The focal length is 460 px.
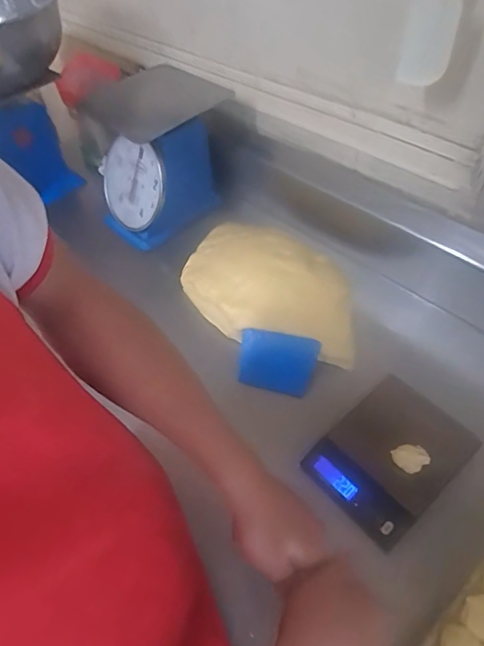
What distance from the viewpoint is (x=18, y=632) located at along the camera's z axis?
9.55 inches

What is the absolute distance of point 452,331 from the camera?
831 mm

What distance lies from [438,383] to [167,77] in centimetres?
90.9

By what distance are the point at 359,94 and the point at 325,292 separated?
1.292 feet

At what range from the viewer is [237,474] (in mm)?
414

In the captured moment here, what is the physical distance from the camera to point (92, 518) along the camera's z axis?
0.30 meters

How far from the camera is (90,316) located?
0.41 meters

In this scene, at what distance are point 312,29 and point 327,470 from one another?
2.863ft

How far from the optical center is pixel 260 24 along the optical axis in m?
1.03

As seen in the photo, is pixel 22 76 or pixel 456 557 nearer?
pixel 456 557

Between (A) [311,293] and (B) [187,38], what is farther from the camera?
(B) [187,38]

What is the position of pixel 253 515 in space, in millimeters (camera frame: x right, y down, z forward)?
(10, 170, 406)

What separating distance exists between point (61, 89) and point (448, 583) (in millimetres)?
1266

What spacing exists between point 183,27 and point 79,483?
1.27 metres

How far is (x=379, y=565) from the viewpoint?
1.902ft

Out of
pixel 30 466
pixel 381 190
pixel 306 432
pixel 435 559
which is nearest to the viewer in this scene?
pixel 30 466

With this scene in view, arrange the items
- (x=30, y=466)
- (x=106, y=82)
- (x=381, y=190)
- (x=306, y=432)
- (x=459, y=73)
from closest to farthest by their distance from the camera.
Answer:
1. (x=30, y=466)
2. (x=459, y=73)
3. (x=381, y=190)
4. (x=306, y=432)
5. (x=106, y=82)

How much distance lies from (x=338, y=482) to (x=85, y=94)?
1071 mm

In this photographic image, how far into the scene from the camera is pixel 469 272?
2.480 ft

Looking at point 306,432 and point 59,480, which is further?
point 306,432

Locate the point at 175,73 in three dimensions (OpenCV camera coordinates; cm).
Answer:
(-15.5, -58.4, 107.4)

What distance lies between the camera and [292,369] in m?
0.74

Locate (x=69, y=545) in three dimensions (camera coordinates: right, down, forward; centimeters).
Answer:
(-10.6, 13.6, 28.0)
